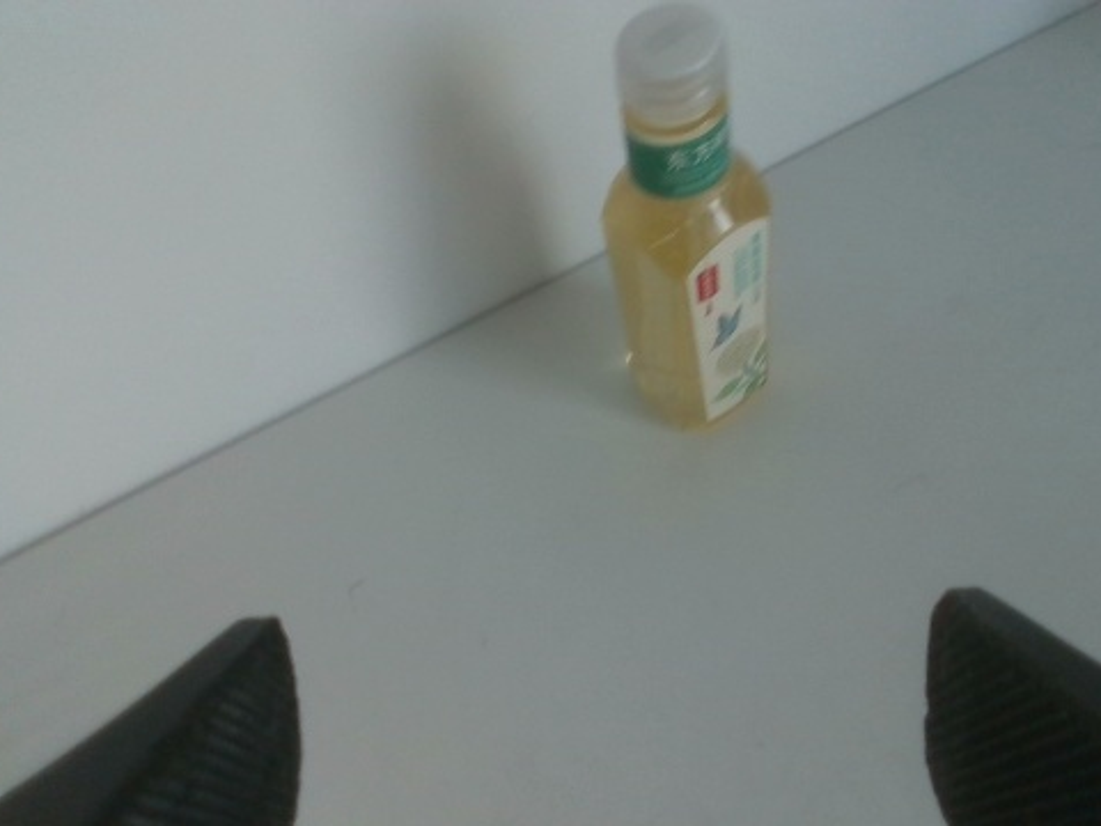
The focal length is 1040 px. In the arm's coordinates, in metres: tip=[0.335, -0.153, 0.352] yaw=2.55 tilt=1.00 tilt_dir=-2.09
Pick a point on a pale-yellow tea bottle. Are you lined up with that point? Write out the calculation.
Pale-yellow tea bottle: at (696, 230)
Going straight down, the gripper lands: below the image
Offset right in the image ≈ 0.018 m
Offset up in the image ≈ 0.249 m
Image right, in the arm's axes = (cos(yaw), sin(yaw)) = (cos(2.55), sin(2.55)) = (-0.830, 0.558)
Image up, in the arm's axes = (-sin(yaw), cos(yaw)) = (-0.558, -0.830)
Move = offset right · image right + offset up · image up = 0.018 · (-0.830, 0.558) + 0.249 · (-0.558, -0.830) = (-0.154, -0.197) m
New position = tip + move = (0.335, -0.153) + (-0.154, -0.197) = (0.181, -0.350) m
Length of the move = √((-0.154)² + (-0.197)²) = 0.250 m
Lined up (within 0.02 m)? 0.250 ≥ 0.02, so no
